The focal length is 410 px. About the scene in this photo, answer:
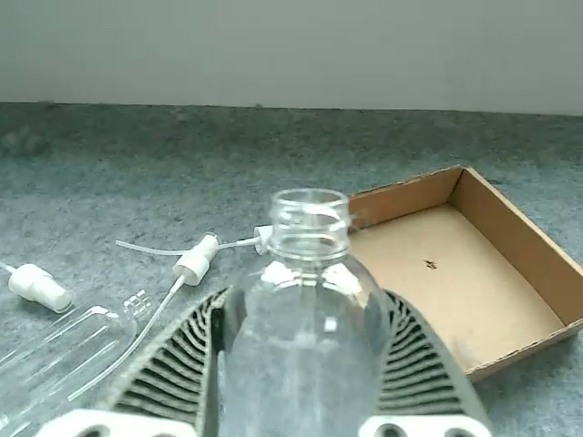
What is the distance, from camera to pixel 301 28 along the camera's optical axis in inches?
17.23

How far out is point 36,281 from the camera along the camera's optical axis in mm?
294

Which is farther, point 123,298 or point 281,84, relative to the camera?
point 281,84

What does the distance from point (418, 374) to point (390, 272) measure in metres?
0.249

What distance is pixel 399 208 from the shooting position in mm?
368

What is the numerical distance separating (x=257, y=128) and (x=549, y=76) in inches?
13.54

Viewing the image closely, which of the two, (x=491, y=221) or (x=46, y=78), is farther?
(x=46, y=78)

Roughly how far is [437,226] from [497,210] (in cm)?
5.1

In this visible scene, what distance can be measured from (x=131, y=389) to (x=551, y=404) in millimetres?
288

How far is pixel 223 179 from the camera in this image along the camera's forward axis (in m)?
0.406

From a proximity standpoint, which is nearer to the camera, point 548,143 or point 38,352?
point 38,352

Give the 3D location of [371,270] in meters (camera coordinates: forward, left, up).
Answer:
(0.335, -0.056, -0.042)

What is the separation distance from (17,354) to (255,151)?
0.271m

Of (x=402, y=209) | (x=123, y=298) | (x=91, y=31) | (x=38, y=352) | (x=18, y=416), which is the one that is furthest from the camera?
(x=91, y=31)

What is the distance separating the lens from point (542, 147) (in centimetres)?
46.5

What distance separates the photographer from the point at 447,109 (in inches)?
20.10

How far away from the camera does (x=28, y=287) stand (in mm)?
291

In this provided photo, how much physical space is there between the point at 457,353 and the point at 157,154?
337 millimetres

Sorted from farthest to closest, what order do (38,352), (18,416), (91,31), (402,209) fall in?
1. (91,31)
2. (402,209)
3. (38,352)
4. (18,416)

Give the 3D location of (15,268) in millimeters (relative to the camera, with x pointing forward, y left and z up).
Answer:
(324, 226, -39)

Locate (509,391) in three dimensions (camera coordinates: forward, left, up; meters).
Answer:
(0.276, -0.139, -0.116)

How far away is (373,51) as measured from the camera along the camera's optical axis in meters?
0.456

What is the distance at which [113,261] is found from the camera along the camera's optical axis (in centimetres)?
33.3
